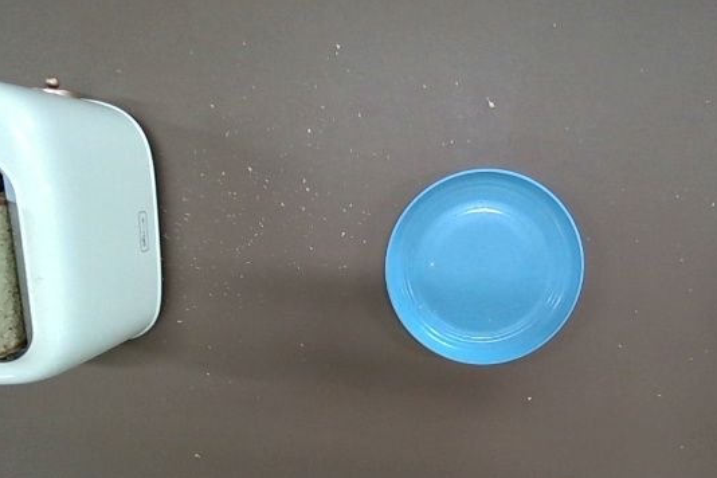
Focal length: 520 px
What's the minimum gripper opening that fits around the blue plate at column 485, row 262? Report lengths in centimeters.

19.8 cm

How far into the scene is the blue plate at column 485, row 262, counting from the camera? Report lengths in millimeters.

535 mm

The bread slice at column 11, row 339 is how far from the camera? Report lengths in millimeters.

376 mm

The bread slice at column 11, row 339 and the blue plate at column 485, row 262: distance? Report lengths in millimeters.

402 mm

